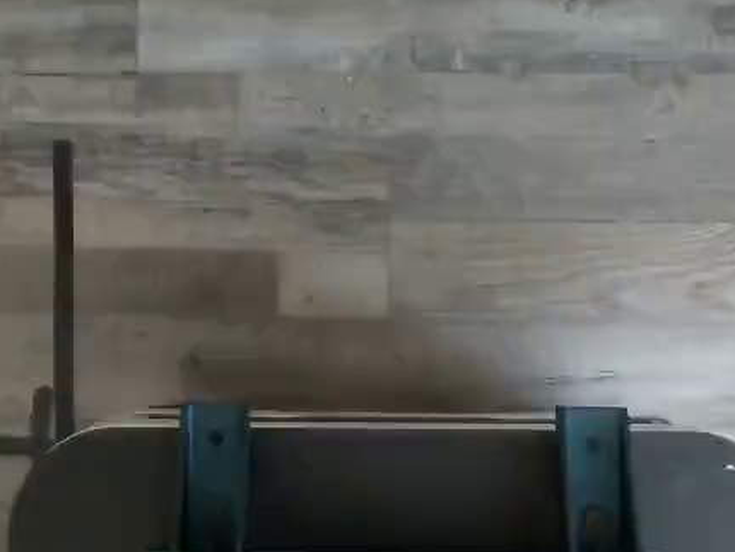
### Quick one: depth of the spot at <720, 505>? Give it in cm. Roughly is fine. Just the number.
64

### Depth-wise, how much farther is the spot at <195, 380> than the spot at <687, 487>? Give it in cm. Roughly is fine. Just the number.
36

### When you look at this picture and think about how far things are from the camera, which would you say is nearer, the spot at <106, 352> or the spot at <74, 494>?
spot at <74, 494>

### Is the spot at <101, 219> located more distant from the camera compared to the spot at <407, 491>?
Yes

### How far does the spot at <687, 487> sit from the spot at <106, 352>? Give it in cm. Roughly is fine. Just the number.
57

